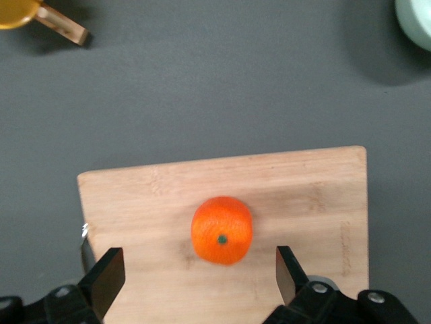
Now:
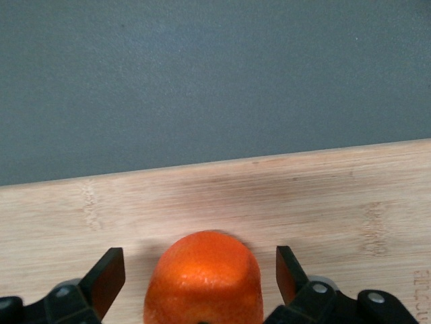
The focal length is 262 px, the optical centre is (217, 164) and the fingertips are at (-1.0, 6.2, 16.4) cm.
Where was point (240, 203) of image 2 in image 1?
[241, 181]
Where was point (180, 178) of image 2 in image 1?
[207, 166]
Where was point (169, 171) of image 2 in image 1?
[201, 162]
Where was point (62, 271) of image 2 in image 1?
[136, 220]
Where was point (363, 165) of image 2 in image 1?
[310, 160]
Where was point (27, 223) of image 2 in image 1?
[117, 191]
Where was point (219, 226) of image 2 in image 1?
[229, 194]
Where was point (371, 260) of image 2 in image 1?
[316, 215]
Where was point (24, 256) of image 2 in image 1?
[114, 210]
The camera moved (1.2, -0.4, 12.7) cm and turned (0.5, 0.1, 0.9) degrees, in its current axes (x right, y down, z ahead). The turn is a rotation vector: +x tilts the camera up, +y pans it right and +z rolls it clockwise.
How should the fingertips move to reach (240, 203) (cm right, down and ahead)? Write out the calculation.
In image 1: (241, 181)
Lens distortion: small
Without the rotation = (241, 181) rotated by (-0.5, -0.1, -0.9) degrees = (241, 183)
Parallax in y = 183 - 203 = -20 px
Pixels from centre = 183 - 164 = 19 px
Depth = (focal length × move down - pixels from centre × move ahead) / parallax = (262 × (-0.4) - 19 × 12.7) / (-20) = (-104.8 - 241.3) / (-20) = -346.1 / (-20) = 17.3 cm
Right of the camera = (x - centre x) × depth / focal length = (240 - 217) × 17.3 / 262 = 1.5 cm
Down from the camera = (y - centre y) × depth / focal length = (203 - 164) × 17.3 / 262 = 2.6 cm
Offset = (right, down, depth) - fingertips = (1.5, 2.6, 17.3) - (-1.0, 6.2, 16.4) = (2.5, -3.6, 0.9) cm
If I closed now, would that point be between the fingertips? no
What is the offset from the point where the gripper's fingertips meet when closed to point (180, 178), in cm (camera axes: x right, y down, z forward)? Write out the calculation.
In image 1: (207, 166)
Lens distortion: small
Without the rotation = (207, 166) rotated by (-0.5, -0.1, -0.9) degrees = (207, 168)
Parallax in x = 207 - 180 = 27 px
Pixels from centre = 207 - 217 = -10 px
Depth = (focal length × move right - pixels from centre × move ahead) / parallax = (262 × 1.2 - (-10) × 12.7) / 27 = (314.4 - (-127)) / 27 = 441.4 / 27 = 16.3 cm
Right of the camera = (x - centre x) × depth / focal length = (180 - 217) × 16.3 / 262 = -2.3 cm
Down from the camera = (y - centre y) × depth / focal length = (178 - 164) × 16.3 / 262 = 0.9 cm
Offset = (right, down, depth) - fingertips = (-2.3, 0.9, 16.3) - (-1.0, 6.2, 16.4) = (-1.3, -5.3, -0.1) cm
If I closed now, would that point be between the fingertips? no
